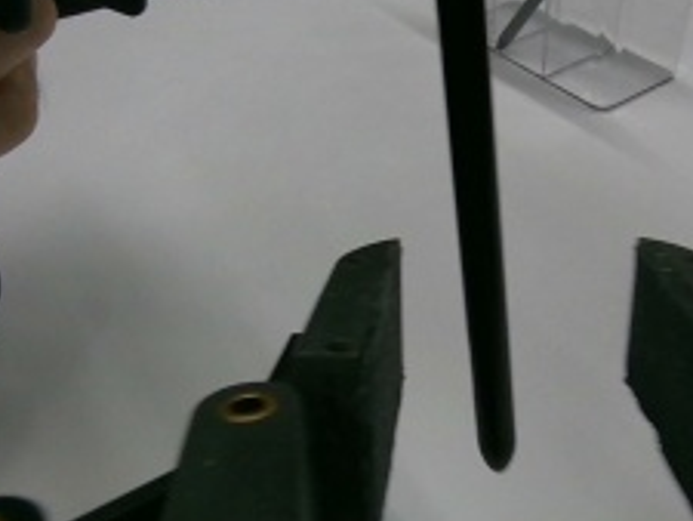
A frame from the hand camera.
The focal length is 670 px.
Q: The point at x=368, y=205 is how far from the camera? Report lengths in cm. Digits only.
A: 28.5
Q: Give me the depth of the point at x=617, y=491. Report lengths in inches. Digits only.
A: 7.1
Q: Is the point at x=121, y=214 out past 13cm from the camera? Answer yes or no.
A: yes
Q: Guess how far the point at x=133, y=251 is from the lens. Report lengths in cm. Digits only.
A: 28.5
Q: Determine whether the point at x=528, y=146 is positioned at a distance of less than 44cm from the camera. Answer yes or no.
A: yes
